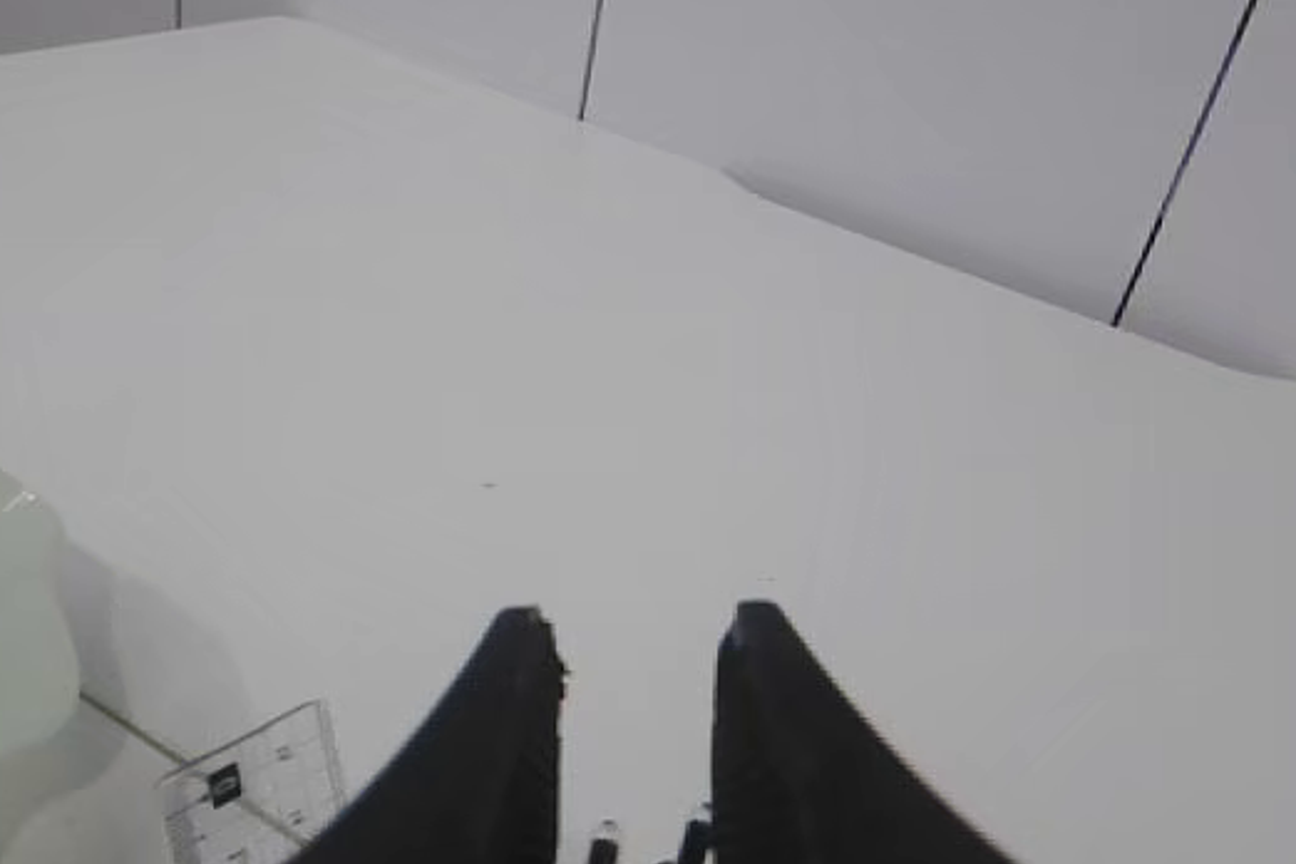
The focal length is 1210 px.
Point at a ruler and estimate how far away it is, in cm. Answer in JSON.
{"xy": [244, 805], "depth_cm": 18.1}
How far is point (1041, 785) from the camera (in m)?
0.394
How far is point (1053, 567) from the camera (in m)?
0.503
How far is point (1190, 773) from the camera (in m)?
0.412
